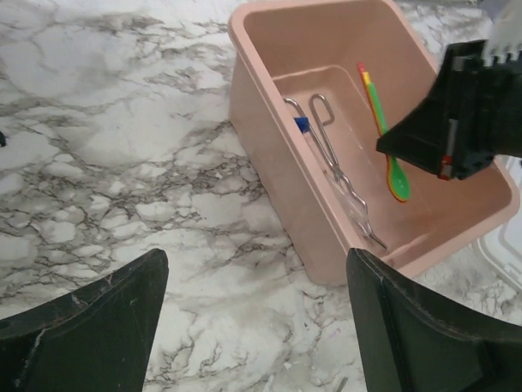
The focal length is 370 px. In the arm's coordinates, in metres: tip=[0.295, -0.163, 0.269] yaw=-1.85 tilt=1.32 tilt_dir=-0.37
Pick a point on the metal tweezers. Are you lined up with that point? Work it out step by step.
Metal tweezers: pixel (327, 150)
Going straight down, the gripper lands at: (189, 332)
Gap right in the picture ≈ 0.159 m
Gap up in the picture ≈ 0.235 m
Picture right, in the arm's axes = (cos(yaw), sin(yaw)) = (cos(-1.85), sin(-1.85)) = (-0.276, -0.961)
Picture up, in the arm's axes = (-sin(yaw), cos(yaw)) = (0.961, -0.276)
Move = gap right · picture right + gap up · picture up = 0.159 · (-0.276, -0.961) + 0.235 · (0.961, -0.276) = (0.182, -0.218) m
New position = tip + move = (0.295, -0.163) + (0.182, -0.218) = (0.477, -0.381) m
Length of the move = √(0.182² + (-0.218)²) = 0.284 m
Lined up (within 0.02 m)? 0.284 ≥ 0.02, so no
